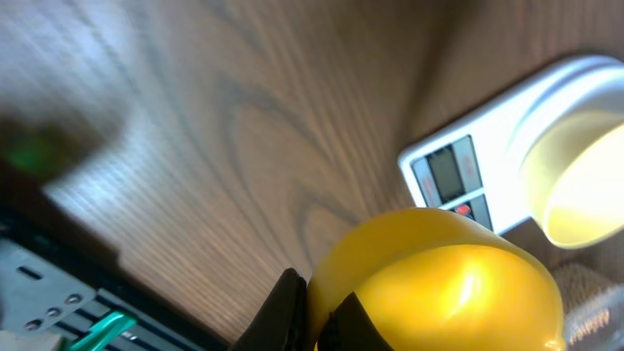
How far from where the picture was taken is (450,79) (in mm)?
255

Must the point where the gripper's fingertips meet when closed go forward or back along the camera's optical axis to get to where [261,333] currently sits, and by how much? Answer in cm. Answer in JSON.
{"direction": "back", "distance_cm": 3.6}

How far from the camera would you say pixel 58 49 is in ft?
0.593

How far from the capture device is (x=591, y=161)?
278 millimetres

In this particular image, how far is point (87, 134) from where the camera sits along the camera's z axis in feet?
0.678

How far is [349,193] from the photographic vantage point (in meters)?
0.286

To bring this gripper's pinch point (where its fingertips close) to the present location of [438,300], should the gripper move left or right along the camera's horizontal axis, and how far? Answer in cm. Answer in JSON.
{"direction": "right", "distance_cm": 4.1}

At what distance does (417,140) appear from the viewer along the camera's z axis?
27.7cm

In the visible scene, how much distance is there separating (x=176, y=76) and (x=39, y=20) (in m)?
0.073

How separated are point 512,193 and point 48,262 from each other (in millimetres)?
381

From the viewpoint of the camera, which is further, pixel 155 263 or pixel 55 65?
pixel 155 263

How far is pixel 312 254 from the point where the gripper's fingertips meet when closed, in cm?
22.1

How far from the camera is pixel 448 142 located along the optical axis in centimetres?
26.2

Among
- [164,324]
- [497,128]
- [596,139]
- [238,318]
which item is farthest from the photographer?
[238,318]

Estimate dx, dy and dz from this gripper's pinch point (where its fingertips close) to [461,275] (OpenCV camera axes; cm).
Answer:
(4.7, -0.2, 0.4)

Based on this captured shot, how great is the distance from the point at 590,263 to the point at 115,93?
62.7 centimetres

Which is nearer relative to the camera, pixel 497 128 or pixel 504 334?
pixel 504 334

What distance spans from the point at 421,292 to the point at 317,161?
0.170 meters

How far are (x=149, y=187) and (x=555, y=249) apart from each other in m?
0.494

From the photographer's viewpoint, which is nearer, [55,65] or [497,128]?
[55,65]

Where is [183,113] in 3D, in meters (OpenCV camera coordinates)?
(-0.089, -0.042, 0.216)

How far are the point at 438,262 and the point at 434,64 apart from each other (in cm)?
19.3

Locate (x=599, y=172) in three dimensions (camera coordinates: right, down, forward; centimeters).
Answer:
(25.4, -0.3, 28.0)

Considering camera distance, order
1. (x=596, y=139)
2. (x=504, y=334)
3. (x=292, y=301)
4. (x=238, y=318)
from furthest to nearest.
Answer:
1. (x=238, y=318)
2. (x=596, y=139)
3. (x=504, y=334)
4. (x=292, y=301)

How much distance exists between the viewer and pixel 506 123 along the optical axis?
10.35 inches

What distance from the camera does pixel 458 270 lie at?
9.9 centimetres

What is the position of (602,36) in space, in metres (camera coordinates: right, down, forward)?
(0.249, -0.121, 0.272)
